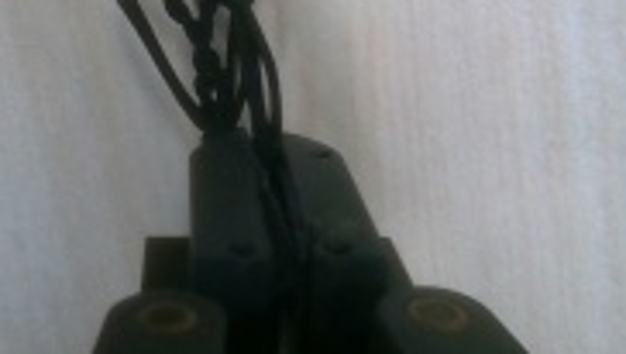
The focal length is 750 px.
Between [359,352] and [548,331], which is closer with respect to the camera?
[359,352]

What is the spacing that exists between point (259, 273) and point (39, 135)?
0.06m

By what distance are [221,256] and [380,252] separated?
1.7 cm

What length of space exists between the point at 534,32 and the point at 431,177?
2.8cm

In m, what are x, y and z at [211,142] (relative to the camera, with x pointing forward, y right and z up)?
(0.105, -0.015, 0.005)

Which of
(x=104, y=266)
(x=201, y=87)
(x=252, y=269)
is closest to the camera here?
(x=252, y=269)

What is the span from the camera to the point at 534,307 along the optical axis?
13.6cm

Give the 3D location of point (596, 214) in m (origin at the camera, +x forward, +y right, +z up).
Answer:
(0.133, 0.046, -0.006)

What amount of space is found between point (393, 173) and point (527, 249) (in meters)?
0.03

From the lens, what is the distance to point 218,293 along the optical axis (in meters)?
0.08

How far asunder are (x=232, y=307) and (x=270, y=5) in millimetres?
57

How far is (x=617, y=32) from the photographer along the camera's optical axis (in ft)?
0.41

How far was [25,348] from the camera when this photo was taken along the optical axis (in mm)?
133

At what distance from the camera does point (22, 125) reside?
0.404 feet

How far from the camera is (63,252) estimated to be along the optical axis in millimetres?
129

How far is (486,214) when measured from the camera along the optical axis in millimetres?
132

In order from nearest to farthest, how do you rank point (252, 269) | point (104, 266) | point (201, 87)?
point (252, 269) < point (201, 87) < point (104, 266)

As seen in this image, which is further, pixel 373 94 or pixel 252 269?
pixel 373 94

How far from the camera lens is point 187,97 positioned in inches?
4.62

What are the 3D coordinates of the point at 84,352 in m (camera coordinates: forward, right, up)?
(0.134, -0.042, -0.032)

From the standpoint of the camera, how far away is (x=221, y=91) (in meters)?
0.11

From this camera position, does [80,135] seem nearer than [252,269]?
No
